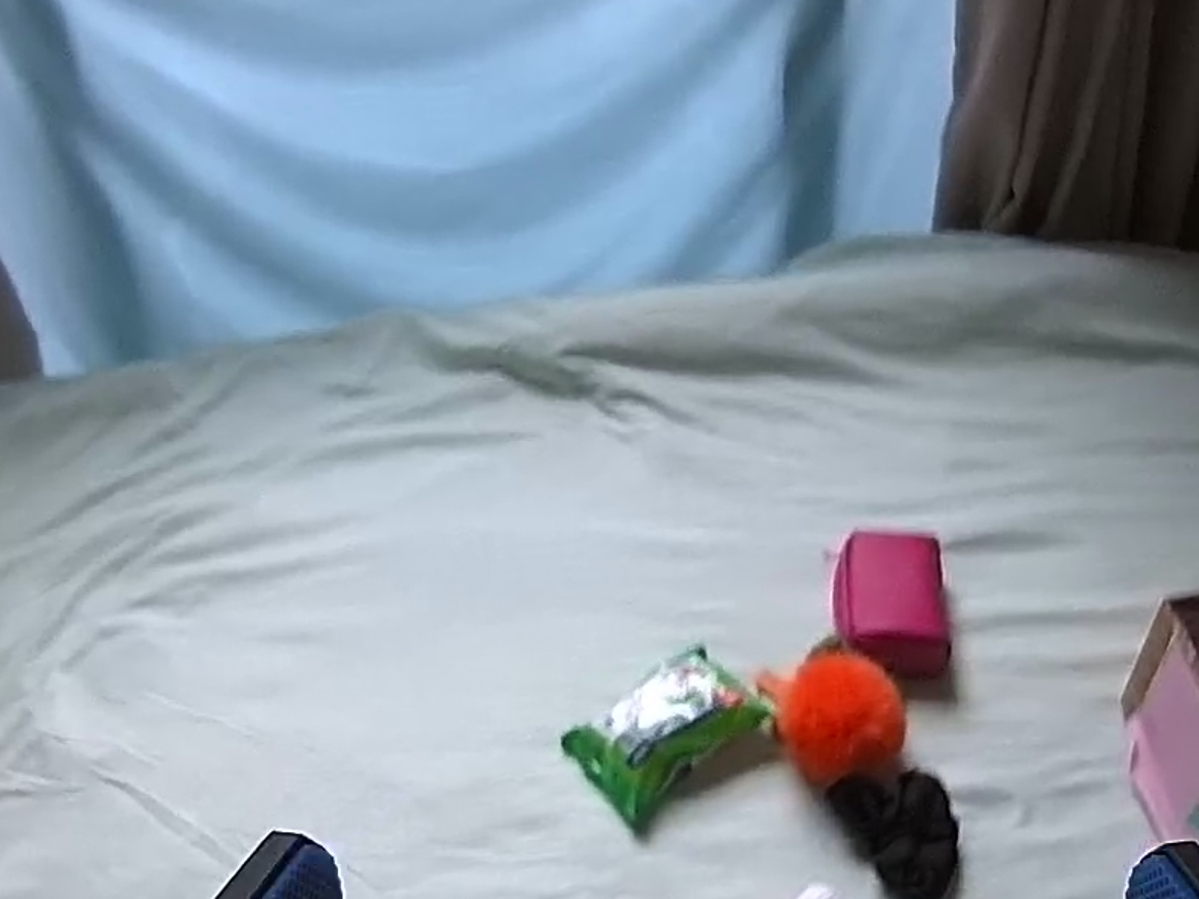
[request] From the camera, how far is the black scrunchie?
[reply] About 50.0cm from the camera.
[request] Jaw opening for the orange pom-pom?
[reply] About 7.5cm across.
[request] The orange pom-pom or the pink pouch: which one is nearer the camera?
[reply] That's the orange pom-pom.
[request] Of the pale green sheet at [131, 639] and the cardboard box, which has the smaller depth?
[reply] The closer one is the cardboard box.
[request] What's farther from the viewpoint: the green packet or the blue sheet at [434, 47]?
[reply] The blue sheet.
